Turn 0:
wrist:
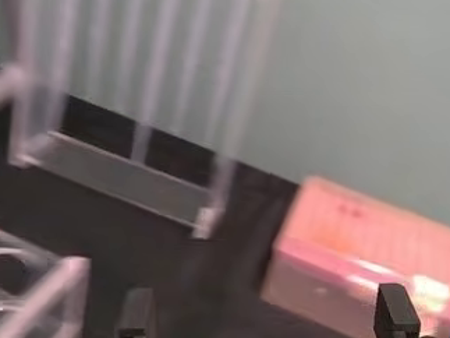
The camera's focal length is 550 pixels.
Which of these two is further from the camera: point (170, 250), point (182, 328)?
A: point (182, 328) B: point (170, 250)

B

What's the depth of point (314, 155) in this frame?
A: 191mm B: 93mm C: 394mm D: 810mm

D

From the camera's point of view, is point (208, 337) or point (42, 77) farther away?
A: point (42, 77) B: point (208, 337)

A

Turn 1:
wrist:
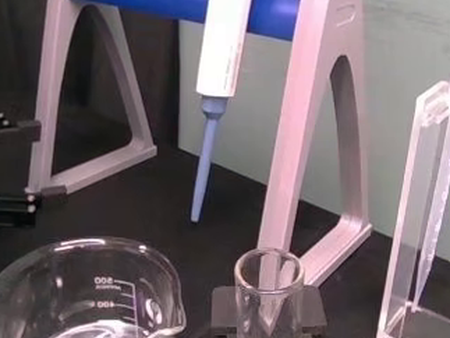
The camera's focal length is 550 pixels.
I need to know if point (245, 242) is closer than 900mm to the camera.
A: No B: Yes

B

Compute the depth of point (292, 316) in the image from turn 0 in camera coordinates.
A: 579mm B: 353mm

B

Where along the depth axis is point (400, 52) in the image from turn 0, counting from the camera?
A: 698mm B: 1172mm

A

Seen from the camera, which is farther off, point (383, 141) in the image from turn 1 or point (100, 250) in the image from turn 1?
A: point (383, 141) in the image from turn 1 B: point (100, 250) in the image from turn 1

A

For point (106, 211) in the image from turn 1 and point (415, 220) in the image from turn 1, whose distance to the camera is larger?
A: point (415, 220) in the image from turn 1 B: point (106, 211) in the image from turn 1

B

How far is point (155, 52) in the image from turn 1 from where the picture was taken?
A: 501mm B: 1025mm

B

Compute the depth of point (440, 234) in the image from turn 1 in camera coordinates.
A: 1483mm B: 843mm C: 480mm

B

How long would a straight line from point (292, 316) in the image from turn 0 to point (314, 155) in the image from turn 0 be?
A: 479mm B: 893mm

A

